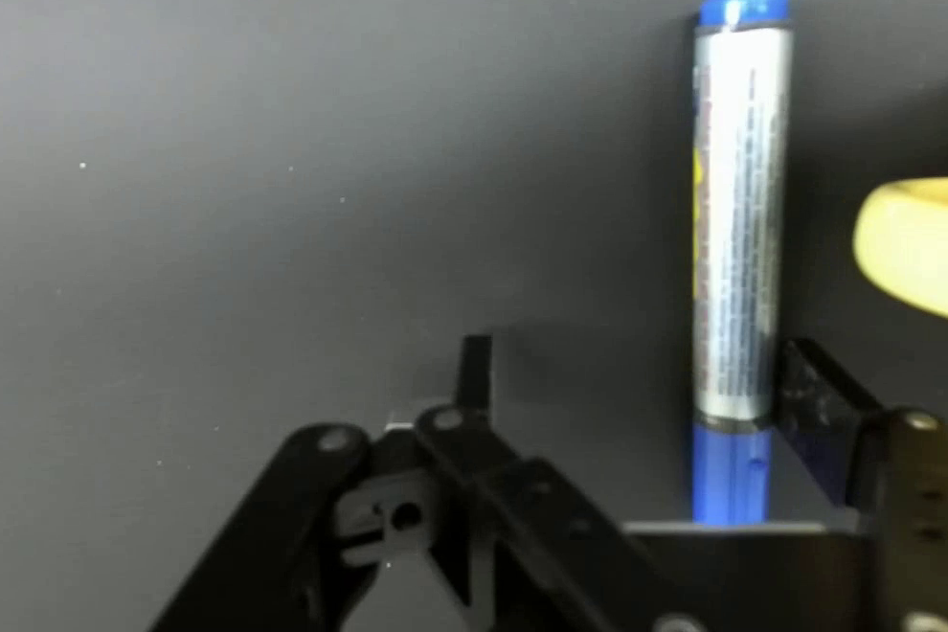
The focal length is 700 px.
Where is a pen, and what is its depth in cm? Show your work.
Location: (740, 220)
Edge pixels: (694, 258), (781, 258)
Size in pixels = 781 - 694 = 87 px
Real size ~ 1.8 cm
Depth = focal length * real size / size in pixels = 700 * 1.8 / 87 = 14.5 cm
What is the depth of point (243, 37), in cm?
16.0
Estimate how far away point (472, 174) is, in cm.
16.5
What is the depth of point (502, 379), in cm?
17.9
